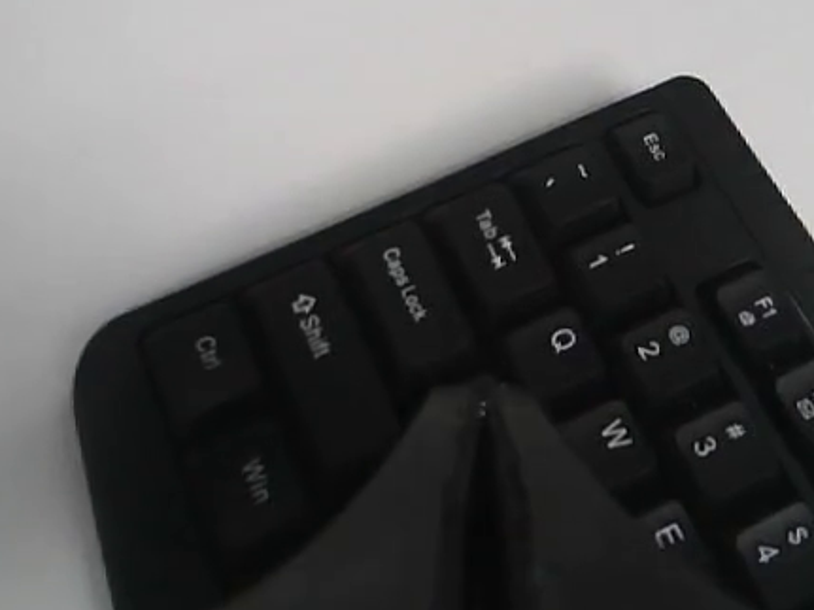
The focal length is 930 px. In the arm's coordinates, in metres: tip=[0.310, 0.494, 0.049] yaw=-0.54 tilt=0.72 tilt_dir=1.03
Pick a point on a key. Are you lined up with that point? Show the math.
Key: at (199, 355)
Spot straight below the gripper: (469, 533)
Gap right in the image ≈ -0.050 m
Gap up in the image ≈ 0.029 m
Image right, in the arm's axes = (cos(yaw), sin(yaw)) = (cos(-0.54), sin(-0.54)) = (0.858, -0.514)
Image up, in the arm's axes = (-sin(yaw), cos(yaw)) = (0.514, 0.858)
Move = gap right · image right + gap up · image up = -0.050 · (0.858, -0.514) + 0.029 · (0.514, 0.858) = (-0.028, 0.051) m
Goal = tip + move = (0.310, 0.494) + (-0.028, 0.051) = (0.282, 0.545) m
Length of the move = √((-0.028)² + 0.051²) = 0.058 m
Lined up (within 0.02 m)? 0.058 ≥ 0.02, so no
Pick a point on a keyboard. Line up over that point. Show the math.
Keyboard: at (618, 265)
Spot straight below the gripper: (469, 533)
Gap right in the image ≈ 0.027 m
Gap up in the image ≈ 0.048 m
Image right, in the arm's axes = (cos(yaw), sin(yaw)) = (cos(-0.54), sin(-0.54)) = (0.858, -0.514)
Image up, in the arm's axes = (-sin(yaw), cos(yaw)) = (0.514, 0.858)
Move = gap right · image right + gap up · image up = 0.027 · (0.858, -0.514) + 0.048 · (0.514, 0.858) = (0.048, 0.027) m
Goal = tip + move = (0.310, 0.494) + (0.048, 0.027) = (0.358, 0.521) m
Length of the move = √(0.048² + 0.027²) = 0.055 m
Lined up before the move (within 0.02 m)? 0.055 ≥ 0.02, so no
